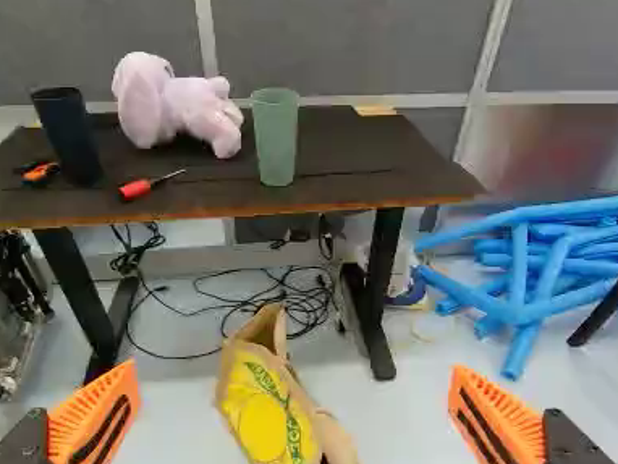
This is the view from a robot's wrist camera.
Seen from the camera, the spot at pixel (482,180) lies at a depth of 1587 millimetres.
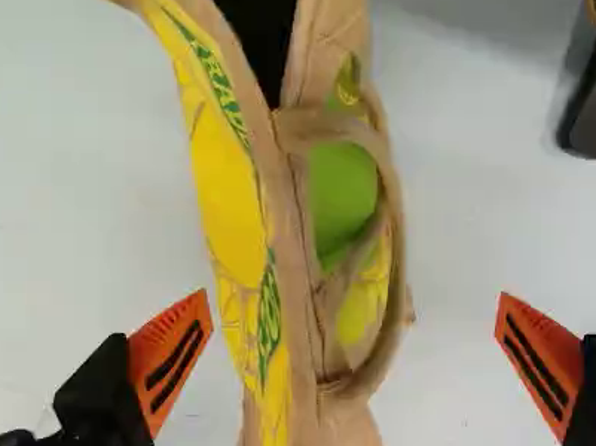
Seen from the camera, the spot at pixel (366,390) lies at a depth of 195 millimetres.
